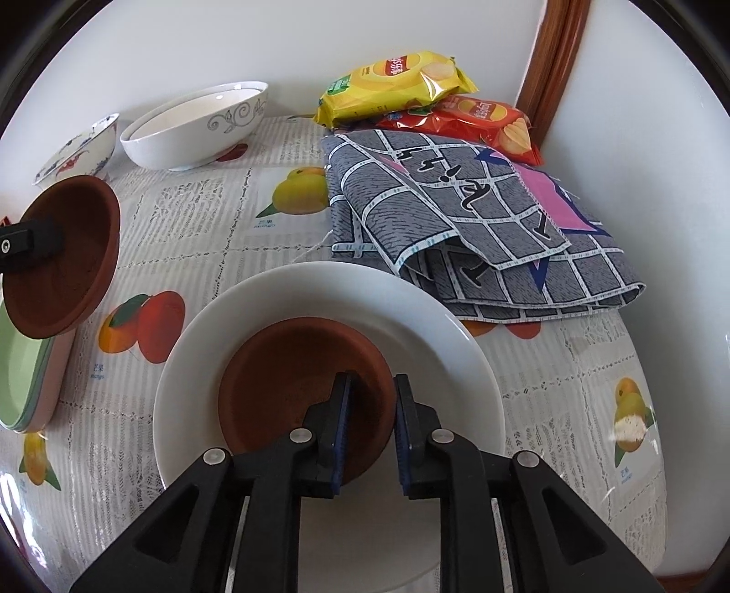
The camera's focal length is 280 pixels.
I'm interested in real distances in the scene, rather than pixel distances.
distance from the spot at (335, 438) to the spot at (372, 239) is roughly 9.6 centimetres
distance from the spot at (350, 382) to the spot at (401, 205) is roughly 8.7 centimetres
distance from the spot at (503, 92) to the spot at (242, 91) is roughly 44.1 centimetres
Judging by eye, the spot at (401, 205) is 13.2 centimetres from the camera.
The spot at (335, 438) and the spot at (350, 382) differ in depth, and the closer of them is the spot at (335, 438).
